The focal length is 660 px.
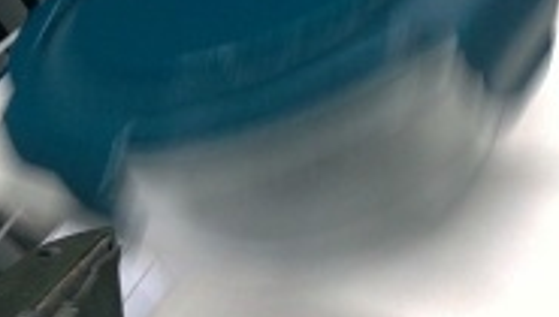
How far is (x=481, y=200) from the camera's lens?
1.416ft

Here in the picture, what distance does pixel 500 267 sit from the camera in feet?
1.265

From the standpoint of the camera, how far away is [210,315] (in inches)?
17.43

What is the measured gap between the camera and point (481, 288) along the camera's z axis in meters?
0.379

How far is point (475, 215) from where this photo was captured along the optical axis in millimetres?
424

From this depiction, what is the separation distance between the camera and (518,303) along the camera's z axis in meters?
0.363

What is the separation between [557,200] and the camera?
40.9cm

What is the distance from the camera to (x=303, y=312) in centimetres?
41.6
